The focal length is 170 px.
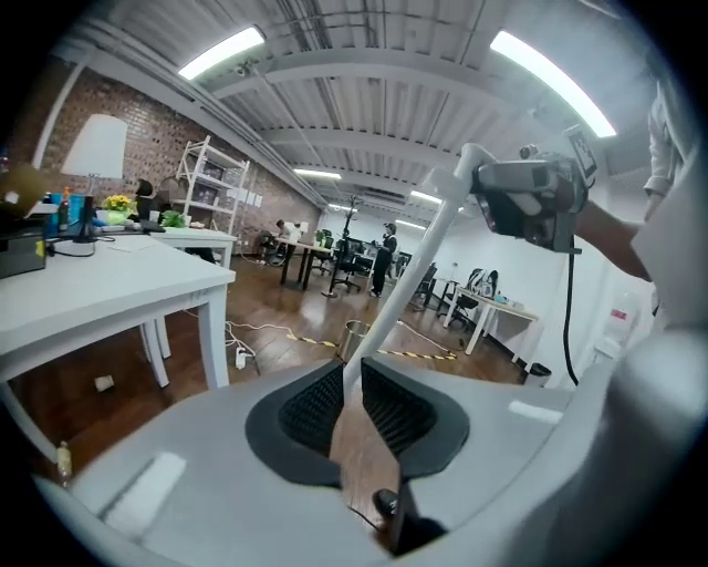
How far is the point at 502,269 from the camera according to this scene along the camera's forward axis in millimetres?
2589

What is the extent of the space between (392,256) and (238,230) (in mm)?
3656

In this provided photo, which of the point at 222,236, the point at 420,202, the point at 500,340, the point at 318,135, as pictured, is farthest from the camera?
the point at 420,202

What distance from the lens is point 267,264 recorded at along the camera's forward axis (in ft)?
12.69

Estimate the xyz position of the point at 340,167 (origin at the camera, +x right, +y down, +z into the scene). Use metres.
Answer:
(-0.419, -3.098, 4.233)

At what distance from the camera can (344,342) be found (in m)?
1.35

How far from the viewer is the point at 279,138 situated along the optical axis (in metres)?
2.69

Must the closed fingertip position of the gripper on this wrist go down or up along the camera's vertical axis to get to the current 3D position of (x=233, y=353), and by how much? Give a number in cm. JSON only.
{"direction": "down", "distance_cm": 49.7}

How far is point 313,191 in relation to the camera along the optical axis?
5.06 metres

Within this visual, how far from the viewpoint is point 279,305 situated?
1.97m

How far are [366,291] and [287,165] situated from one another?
376.6cm

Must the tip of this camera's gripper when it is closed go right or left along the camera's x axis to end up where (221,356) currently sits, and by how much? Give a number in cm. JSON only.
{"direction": "left", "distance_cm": 39.3}

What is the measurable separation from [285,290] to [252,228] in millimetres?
2636

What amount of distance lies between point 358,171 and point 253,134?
2.78 meters

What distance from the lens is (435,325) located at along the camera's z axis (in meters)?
2.71

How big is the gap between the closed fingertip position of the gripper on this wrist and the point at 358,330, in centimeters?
134.4

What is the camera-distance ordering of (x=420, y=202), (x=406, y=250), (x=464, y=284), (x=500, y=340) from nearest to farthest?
(x=500, y=340) → (x=464, y=284) → (x=420, y=202) → (x=406, y=250)

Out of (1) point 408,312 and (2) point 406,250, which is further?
(2) point 406,250

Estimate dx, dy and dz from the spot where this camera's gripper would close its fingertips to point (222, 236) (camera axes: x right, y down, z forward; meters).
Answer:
(-0.925, -0.336, 0.857)

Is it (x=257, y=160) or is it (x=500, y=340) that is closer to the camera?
(x=500, y=340)

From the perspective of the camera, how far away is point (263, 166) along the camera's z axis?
346.1 cm

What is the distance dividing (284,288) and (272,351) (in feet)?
5.20

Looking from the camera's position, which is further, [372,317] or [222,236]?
[372,317]

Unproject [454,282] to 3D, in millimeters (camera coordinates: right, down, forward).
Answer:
(2172, 130, 3346)

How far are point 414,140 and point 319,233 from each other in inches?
92.47

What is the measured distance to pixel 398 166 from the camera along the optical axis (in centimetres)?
340.1

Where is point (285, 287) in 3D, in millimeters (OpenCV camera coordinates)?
(-1145, 172, 2650)
